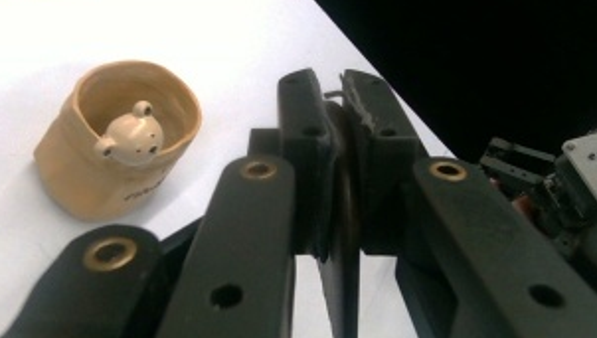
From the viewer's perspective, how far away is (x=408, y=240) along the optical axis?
0.085 meters

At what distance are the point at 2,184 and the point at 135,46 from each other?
166 mm

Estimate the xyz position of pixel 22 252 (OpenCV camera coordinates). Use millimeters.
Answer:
(-160, 48, 250)

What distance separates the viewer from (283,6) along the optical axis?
54.7cm

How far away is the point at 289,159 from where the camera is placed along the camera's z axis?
0.090m

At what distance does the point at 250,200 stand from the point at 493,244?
0.039 m

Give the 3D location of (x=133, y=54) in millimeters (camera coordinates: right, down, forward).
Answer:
(-143, -100, 367)

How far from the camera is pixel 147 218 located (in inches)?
11.97

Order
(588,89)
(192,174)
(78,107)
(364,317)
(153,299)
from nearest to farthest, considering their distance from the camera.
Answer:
(153,299), (78,107), (192,174), (364,317), (588,89)

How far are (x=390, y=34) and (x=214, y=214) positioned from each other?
3.950ft

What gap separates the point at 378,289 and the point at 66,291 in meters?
0.376

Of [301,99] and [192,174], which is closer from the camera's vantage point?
[301,99]

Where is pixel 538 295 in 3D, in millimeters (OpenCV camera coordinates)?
(32, 17, 57)

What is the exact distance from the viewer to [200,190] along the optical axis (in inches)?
13.48

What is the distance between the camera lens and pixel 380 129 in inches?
3.51

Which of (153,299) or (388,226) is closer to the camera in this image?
(153,299)

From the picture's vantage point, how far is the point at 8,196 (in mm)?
259

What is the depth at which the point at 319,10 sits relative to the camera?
598mm

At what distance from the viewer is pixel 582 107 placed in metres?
1.108

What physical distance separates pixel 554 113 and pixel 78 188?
48.03 inches

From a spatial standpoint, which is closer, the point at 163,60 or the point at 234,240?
the point at 234,240

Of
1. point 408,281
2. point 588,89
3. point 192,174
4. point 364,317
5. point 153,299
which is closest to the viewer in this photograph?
point 153,299

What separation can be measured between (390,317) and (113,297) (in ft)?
1.234
